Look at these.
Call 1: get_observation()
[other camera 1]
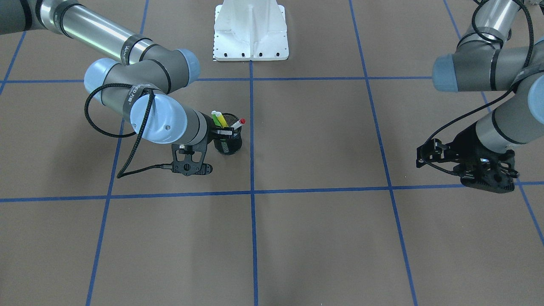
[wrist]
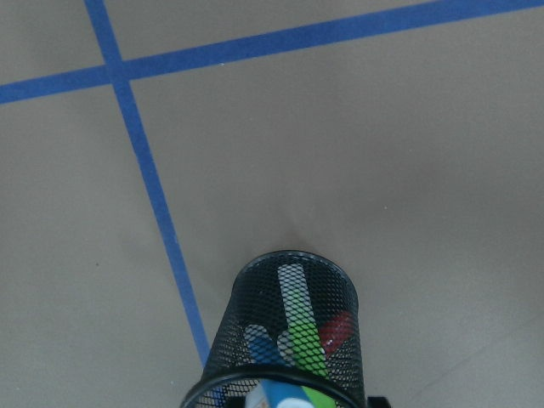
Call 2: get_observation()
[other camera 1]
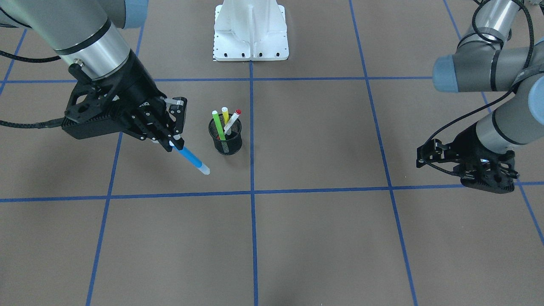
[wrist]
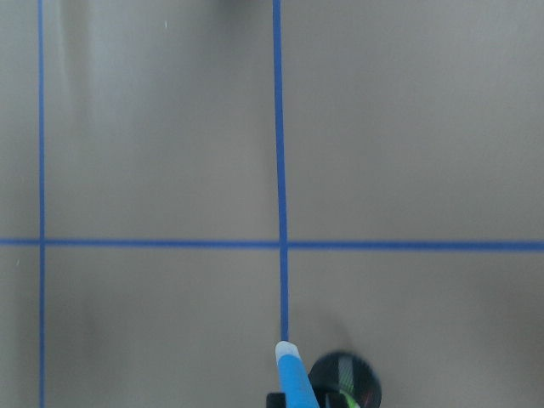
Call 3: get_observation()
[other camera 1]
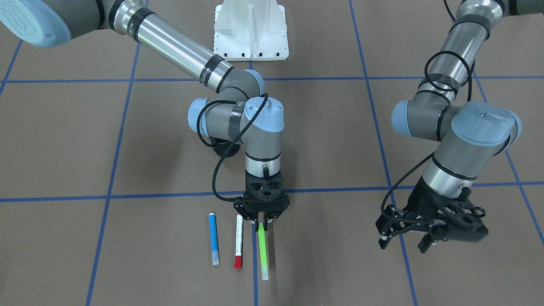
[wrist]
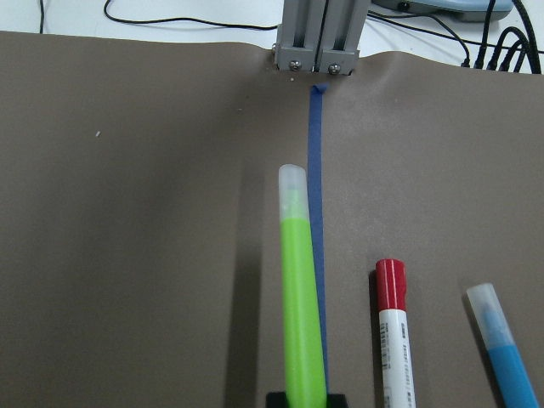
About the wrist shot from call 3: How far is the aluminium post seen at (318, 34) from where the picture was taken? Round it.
approximately 12 in
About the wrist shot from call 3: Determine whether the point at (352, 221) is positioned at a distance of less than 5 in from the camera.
no
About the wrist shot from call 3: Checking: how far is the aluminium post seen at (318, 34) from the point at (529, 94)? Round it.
approximately 8 in
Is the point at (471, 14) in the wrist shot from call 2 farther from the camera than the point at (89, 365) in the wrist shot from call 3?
yes
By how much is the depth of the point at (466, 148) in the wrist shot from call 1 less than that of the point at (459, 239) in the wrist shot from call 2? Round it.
8 in
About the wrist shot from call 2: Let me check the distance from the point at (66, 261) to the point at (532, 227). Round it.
approximately 23 in
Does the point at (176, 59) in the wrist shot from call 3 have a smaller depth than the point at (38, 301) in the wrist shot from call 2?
yes
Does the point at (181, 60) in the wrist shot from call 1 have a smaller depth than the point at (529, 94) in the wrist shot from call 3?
yes
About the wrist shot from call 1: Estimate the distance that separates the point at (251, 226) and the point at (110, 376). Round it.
approximately 7 in
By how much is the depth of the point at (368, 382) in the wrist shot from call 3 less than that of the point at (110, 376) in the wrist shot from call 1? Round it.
4 in
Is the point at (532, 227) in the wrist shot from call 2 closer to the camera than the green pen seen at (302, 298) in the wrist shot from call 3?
no
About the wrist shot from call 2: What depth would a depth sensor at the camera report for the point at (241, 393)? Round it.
approximately 19 in
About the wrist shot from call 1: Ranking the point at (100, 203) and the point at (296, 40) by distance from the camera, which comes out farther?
the point at (100, 203)
